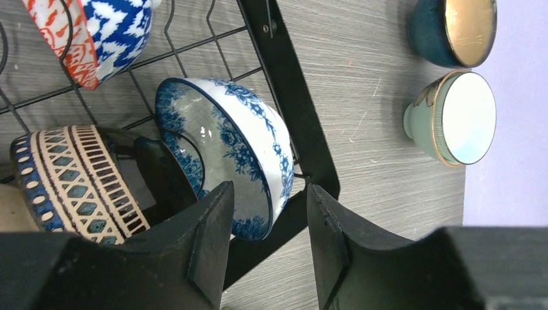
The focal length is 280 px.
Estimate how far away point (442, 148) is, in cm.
32.4
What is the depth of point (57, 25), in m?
0.175
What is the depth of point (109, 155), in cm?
12.8
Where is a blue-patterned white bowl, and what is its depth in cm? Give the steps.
Position in the image: (223, 110)
Opposite edges: (190, 78), (277, 218)
Apparent span = sqrt((277 - 190)**2 + (218 - 78)**2) = 165 px
Physical span ~ 9.0 cm
Distance from the camera = focal length * physical span / apparent span = 280 * 9.0 / 165 = 15.3 cm
